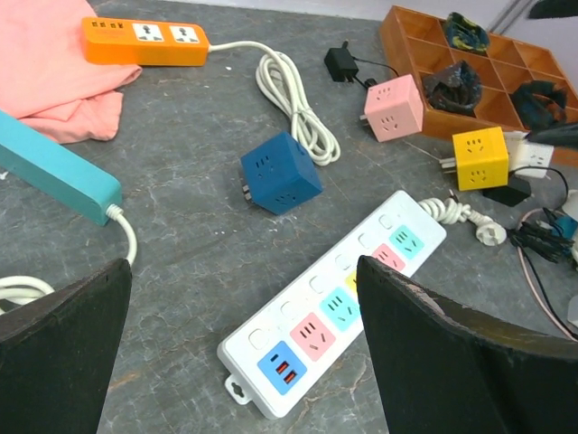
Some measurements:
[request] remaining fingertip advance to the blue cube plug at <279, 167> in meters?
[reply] 0.211
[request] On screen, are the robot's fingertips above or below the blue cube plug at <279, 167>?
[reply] below
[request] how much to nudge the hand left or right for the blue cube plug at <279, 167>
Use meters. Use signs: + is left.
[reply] -0.036
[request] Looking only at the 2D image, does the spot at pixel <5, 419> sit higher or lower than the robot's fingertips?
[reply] lower
